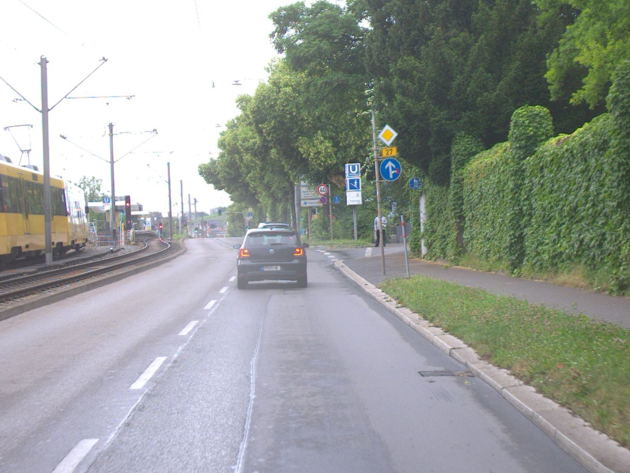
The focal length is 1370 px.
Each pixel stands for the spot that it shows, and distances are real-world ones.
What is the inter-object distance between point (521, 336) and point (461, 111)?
24977 mm

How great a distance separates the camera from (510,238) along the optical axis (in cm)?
3240

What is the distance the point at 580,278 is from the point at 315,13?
28.8m

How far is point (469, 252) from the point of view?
37.9m

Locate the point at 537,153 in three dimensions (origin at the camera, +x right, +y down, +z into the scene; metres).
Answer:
(4.79, -1.78, 29.56)

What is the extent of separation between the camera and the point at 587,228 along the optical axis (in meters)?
24.8

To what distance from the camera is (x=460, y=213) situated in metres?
40.2

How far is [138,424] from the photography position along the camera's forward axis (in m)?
10.7

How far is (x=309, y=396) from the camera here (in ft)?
40.3

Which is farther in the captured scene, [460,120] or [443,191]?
[443,191]

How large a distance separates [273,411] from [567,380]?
8.05ft

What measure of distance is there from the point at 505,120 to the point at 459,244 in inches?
160

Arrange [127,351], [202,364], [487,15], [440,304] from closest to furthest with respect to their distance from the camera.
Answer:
[202,364]
[127,351]
[440,304]
[487,15]

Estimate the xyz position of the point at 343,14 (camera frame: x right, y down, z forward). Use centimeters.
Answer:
(105, -815, 5075)

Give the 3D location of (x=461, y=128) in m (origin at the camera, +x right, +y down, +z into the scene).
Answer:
(4.05, -2.96, 38.11)

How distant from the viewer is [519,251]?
2983 cm

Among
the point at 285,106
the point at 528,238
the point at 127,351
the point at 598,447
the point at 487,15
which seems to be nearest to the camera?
the point at 598,447

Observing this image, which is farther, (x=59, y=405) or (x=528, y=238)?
(x=528, y=238)

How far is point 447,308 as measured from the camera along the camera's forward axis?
67.8 ft

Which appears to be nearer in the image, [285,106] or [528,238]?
[528,238]

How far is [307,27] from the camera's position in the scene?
169 ft

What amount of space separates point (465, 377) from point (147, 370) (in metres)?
3.45

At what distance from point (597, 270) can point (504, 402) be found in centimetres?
1296
